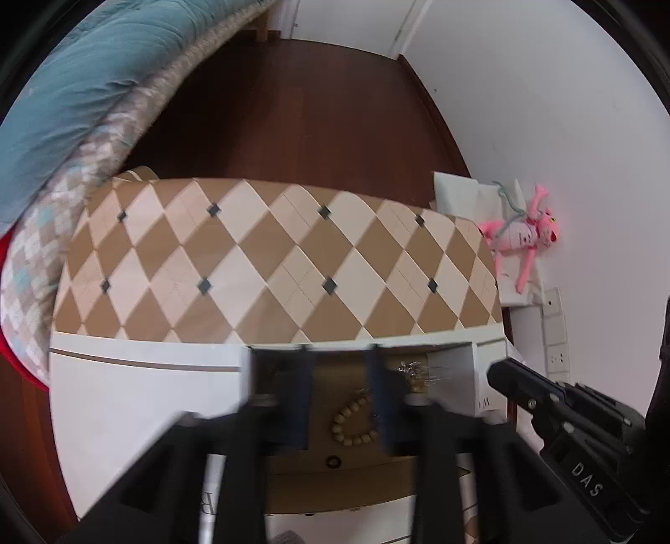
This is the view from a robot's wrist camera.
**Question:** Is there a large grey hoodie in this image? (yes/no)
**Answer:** no

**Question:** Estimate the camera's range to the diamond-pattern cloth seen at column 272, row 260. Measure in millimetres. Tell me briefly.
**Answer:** Its depth is about 242 millimeters.

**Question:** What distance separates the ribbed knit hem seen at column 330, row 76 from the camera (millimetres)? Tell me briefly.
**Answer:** I'd need a view that shows the ribbed knit hem, and this one doesn't.

